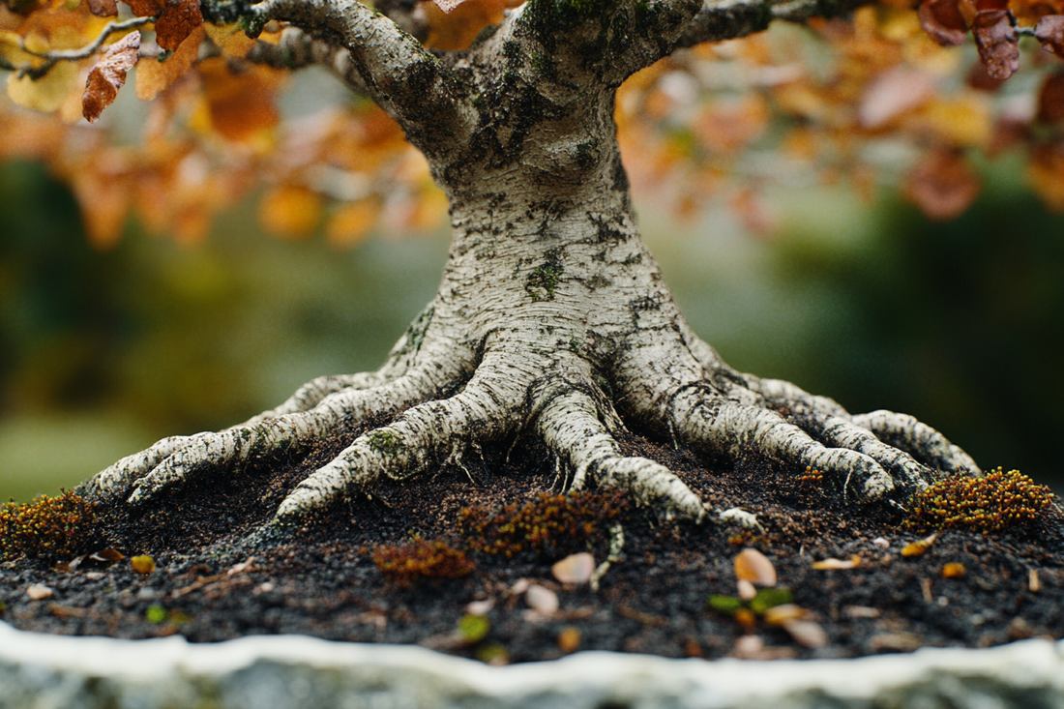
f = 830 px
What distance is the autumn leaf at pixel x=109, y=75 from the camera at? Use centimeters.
The distance from the camera to the autumn leaf at pixel x=109, y=75 is 20.2 centimeters.

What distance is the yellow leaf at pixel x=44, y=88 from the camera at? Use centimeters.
The distance from the camera to the yellow leaf at pixel x=44, y=88 is 24.7 centimeters.

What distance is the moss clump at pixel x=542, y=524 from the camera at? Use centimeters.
The distance from the camera to the moss clump at pixel x=542, y=524 is 19.8 centimeters.

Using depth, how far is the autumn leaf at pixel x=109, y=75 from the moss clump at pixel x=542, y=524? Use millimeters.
distance from the autumn leaf at pixel x=109, y=75 to the moss clump at pixel x=542, y=524 is roughly 151 millimeters

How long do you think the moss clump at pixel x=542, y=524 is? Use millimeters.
Tip to tip, the moss clump at pixel x=542, y=524 measures about 40 millimeters.

